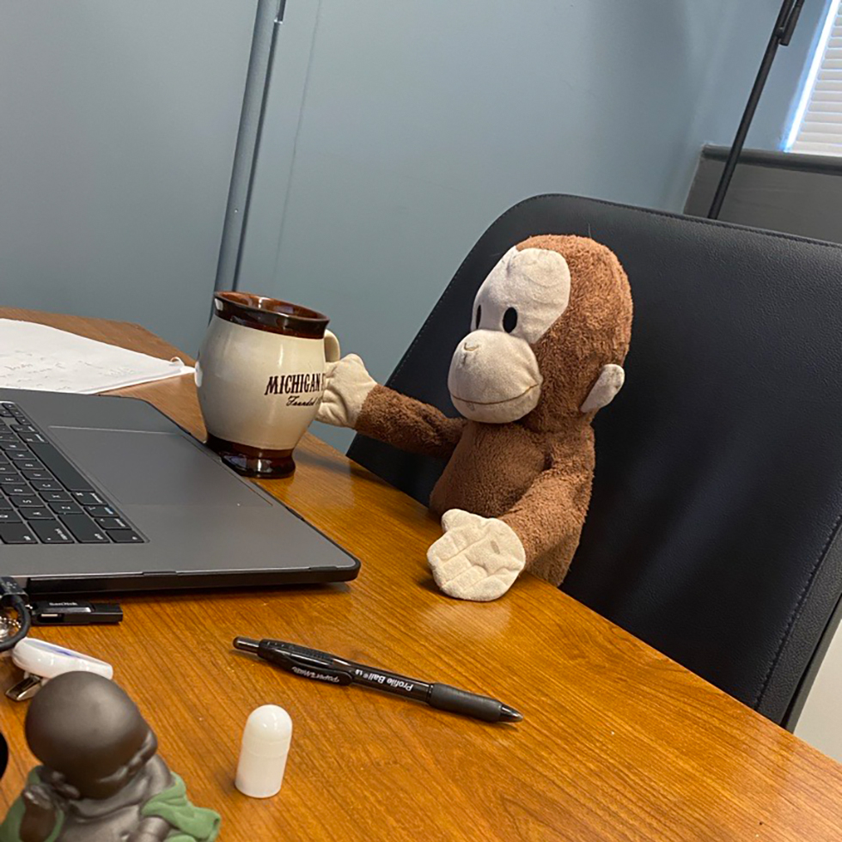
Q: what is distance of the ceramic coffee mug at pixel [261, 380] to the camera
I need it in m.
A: About 0.856 metres from the camera.
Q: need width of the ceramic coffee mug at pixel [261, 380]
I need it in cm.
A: Best guess: 11.4 centimetres.
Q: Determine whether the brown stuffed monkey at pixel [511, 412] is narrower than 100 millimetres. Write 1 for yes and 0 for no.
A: 0
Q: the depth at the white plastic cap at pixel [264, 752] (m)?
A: Maybe 0.530 metres.
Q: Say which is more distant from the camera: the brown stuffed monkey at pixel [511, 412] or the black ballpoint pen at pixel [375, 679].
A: I'd go with the brown stuffed monkey.
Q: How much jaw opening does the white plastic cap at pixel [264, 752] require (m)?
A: Around 0.018 metres, I'd say.
